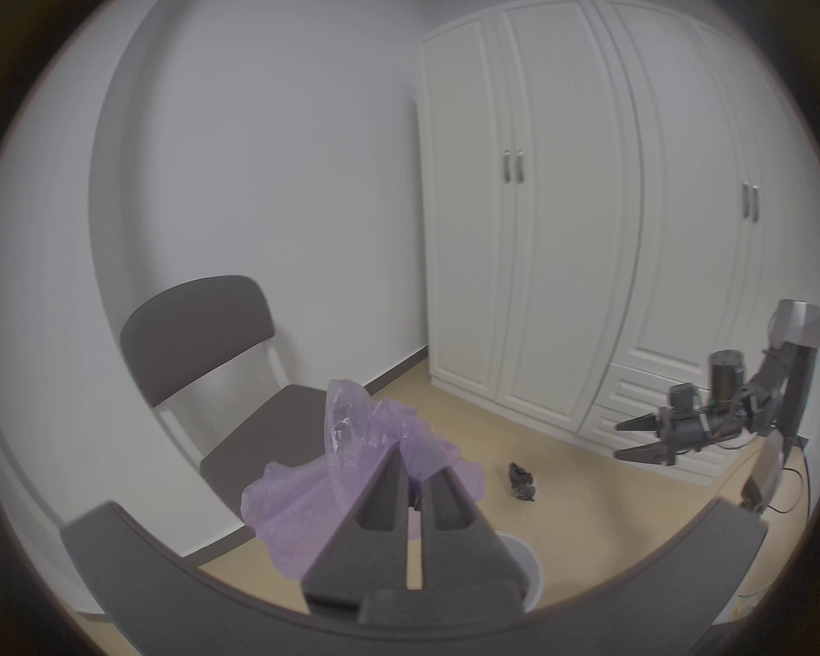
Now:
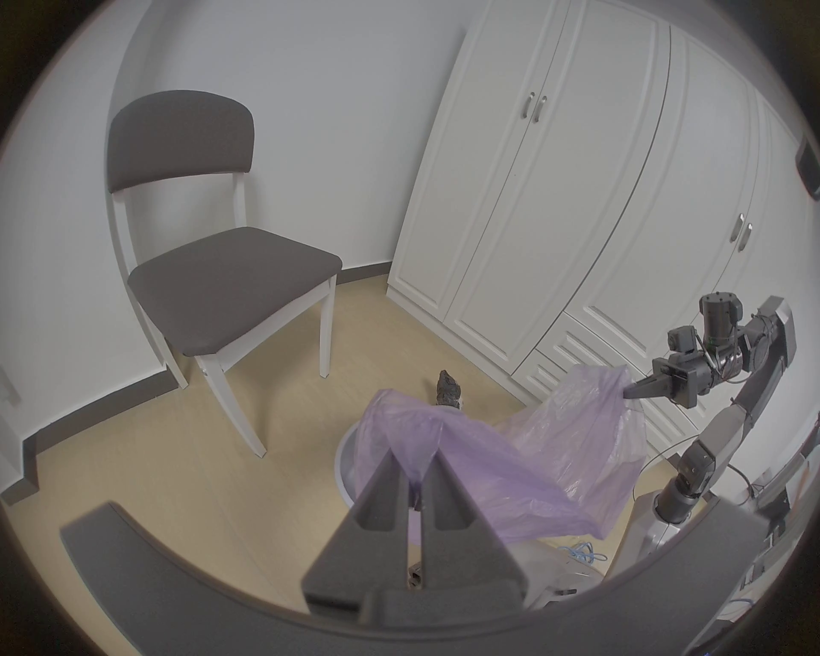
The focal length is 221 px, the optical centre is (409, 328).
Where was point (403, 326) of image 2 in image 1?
[458, 413]
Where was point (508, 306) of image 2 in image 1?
[555, 371]
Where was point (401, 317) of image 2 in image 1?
[453, 404]
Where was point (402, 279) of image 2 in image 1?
[442, 368]
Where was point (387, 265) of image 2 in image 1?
[424, 353]
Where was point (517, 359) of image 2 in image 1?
[579, 417]
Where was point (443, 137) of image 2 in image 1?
[438, 226]
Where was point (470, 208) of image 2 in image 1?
[488, 290]
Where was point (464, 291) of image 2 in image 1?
[507, 368]
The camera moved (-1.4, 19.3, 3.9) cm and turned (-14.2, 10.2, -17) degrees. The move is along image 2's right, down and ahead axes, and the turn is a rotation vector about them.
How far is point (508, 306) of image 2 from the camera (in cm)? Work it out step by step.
In image 1: (555, 371)
Lens distortion: too large to triangulate
Depth by eye ~ 81.8 cm
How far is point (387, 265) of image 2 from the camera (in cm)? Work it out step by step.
In image 1: (424, 353)
Lens distortion: small
Corrected for the turn = (424, 353) rotated by (14.2, -10.2, 17) degrees = (385, 296)
Disparity in y = 296 - 265 = 31 px
Pixels from centre = 296 - 328 = -32 px
Depth = (focal length * move down - pixels from centre * move ahead) / disparity = (221 * 19.3 - (-32) * 3.9) / 31 = (4265.3 - (-124.8)) / 31 = 4390.1 / 31 = 141.6 cm
